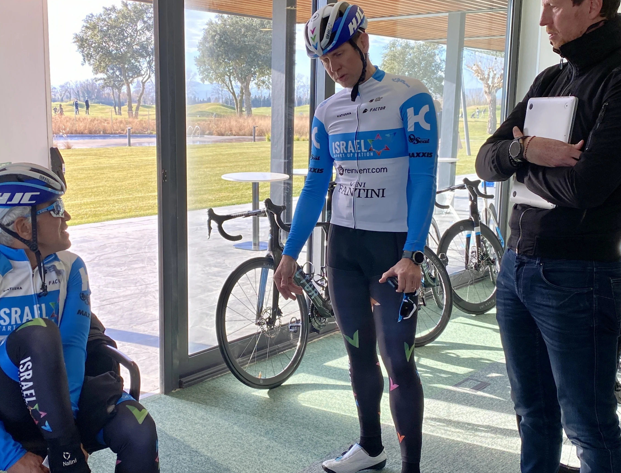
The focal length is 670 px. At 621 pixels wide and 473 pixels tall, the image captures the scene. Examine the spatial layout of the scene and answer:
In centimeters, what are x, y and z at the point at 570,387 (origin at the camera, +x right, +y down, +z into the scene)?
(66, 38, 172)

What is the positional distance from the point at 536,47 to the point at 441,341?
2.96 metres

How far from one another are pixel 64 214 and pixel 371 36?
3.30 m

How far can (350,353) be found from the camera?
2357 mm

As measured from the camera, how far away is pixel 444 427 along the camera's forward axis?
9.73ft

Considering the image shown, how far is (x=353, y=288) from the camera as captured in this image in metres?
2.27

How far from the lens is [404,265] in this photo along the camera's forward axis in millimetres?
2052

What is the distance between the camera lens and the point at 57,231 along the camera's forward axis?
65.3 inches

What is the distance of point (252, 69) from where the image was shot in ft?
11.8

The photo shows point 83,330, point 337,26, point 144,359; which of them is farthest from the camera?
point 144,359

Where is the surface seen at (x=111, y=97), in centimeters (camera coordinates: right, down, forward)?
(-172, -120, 580)

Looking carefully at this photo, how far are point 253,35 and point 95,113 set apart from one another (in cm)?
341

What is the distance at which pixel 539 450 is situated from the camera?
1999 millimetres

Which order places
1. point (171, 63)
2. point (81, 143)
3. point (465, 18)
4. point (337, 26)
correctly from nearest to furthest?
point (337, 26) → point (171, 63) → point (465, 18) → point (81, 143)

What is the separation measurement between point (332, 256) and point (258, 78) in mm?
1683

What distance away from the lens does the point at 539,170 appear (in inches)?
67.3

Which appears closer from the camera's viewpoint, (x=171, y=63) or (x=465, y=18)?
(x=171, y=63)

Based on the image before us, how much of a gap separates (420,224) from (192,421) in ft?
4.84

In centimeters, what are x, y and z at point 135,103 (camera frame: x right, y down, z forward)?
(-156, -119, 599)

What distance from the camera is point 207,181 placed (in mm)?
3374

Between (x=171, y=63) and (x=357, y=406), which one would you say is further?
(x=171, y=63)

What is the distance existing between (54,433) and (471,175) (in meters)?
4.76

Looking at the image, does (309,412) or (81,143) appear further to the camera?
(81,143)
